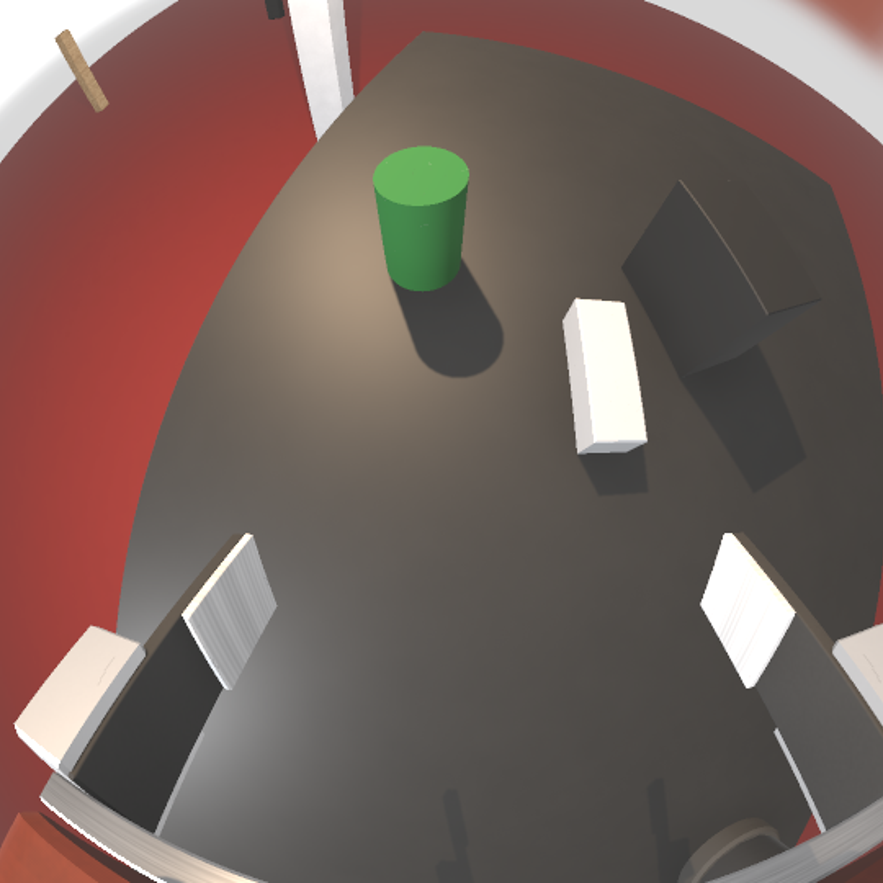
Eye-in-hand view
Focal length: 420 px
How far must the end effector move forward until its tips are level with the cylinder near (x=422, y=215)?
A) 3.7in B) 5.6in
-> B
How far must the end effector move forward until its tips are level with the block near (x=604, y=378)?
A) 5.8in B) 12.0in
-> A
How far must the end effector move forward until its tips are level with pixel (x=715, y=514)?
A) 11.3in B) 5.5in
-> B
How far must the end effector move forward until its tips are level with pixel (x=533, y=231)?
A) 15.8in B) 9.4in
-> B
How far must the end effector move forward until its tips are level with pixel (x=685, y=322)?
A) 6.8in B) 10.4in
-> A
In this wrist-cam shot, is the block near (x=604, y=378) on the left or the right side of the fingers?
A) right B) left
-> A
